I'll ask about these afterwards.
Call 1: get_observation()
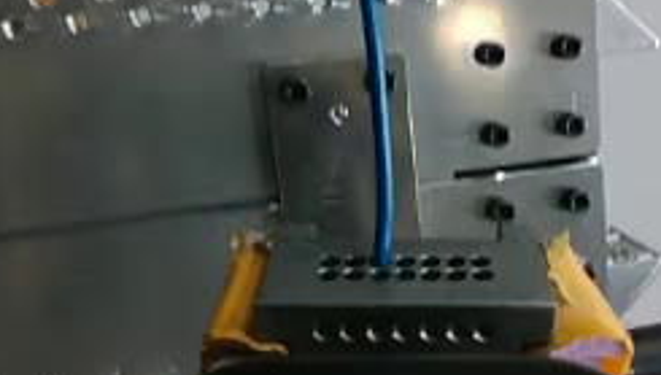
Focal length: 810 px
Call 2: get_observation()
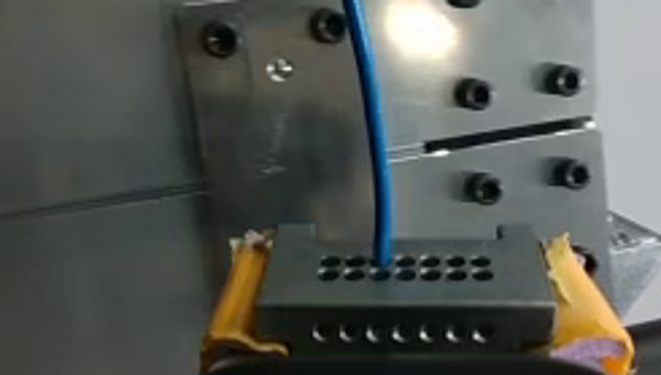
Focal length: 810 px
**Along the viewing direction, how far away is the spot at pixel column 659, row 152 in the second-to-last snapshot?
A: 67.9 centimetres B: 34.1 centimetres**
B

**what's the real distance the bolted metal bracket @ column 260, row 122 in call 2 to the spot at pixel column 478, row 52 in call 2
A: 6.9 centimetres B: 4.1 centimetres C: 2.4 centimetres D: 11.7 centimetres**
A

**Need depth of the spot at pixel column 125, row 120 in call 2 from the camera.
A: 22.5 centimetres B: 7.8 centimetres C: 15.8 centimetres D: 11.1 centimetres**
A

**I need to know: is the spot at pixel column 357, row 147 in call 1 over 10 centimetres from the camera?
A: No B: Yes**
B

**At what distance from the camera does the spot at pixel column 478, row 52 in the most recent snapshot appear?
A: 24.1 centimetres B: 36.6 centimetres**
A

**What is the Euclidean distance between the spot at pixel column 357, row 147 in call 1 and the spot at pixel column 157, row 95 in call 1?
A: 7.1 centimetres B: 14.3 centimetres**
A

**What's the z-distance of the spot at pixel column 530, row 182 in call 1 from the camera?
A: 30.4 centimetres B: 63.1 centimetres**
A

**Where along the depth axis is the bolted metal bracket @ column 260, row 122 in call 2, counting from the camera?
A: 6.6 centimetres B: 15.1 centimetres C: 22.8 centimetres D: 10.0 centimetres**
C

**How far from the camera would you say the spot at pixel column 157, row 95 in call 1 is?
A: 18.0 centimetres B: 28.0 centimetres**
B

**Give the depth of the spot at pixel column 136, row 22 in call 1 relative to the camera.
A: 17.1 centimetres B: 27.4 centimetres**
B

